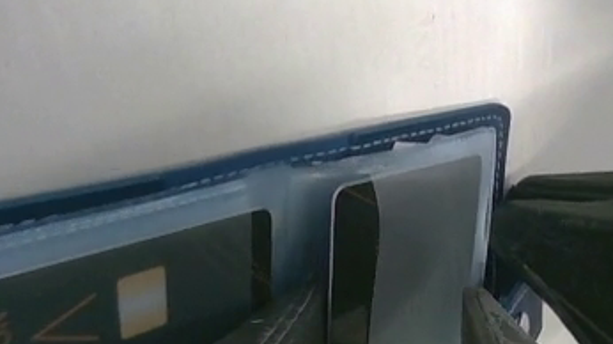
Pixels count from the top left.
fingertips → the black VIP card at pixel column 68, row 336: 2.5 inches
